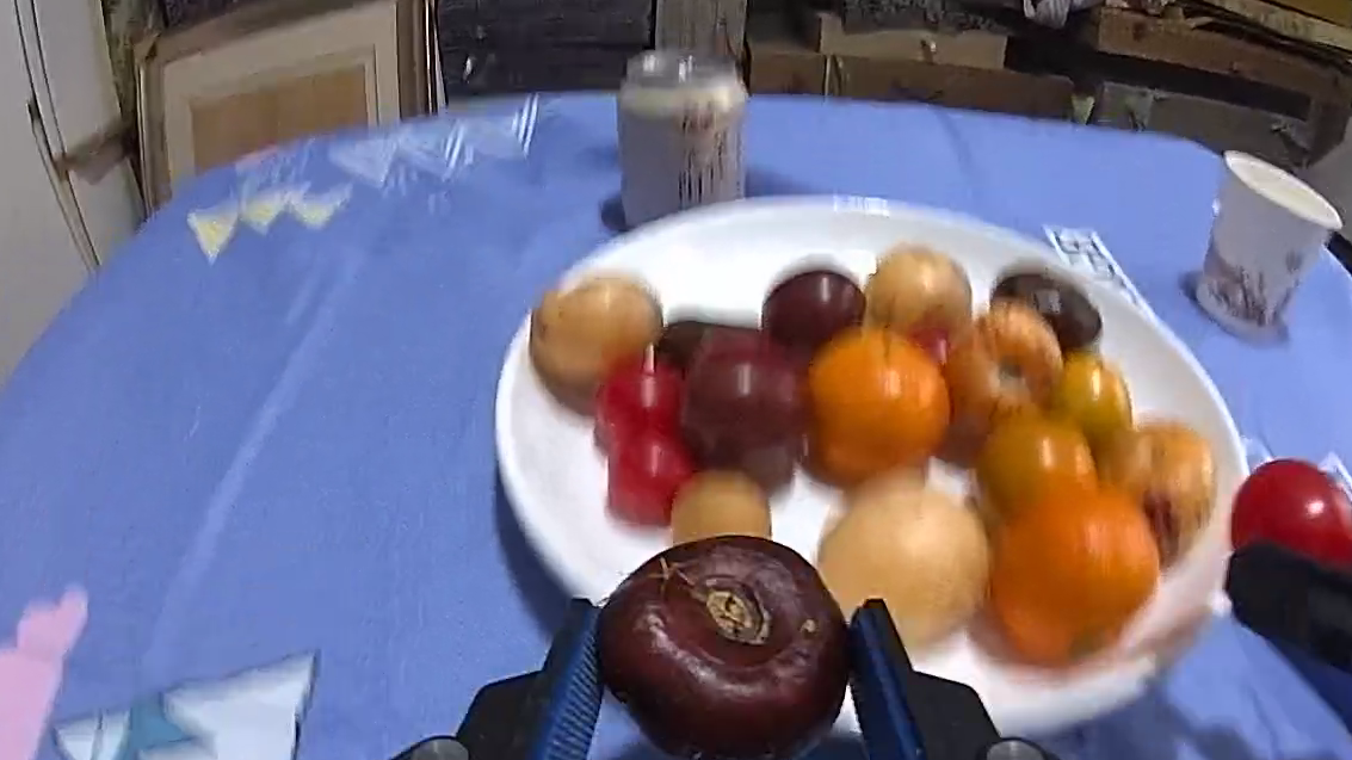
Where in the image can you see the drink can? 683,149
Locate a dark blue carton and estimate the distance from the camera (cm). I can't tell, because I don't see any dark blue carton.
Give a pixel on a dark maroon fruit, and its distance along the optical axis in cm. 722,669, 10.4 centimeters
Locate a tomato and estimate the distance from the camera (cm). 1294,512, 11.3 centimeters
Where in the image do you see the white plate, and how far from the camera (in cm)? 557,489, 20.3 centimeters
